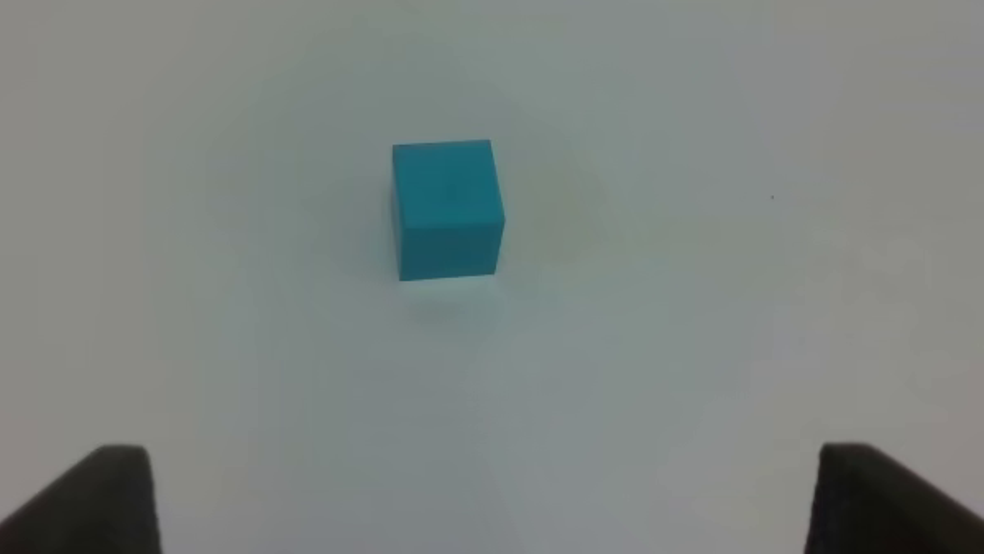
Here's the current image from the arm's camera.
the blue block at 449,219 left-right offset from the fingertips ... 9 millimeters left
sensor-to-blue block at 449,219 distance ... 370 millimeters
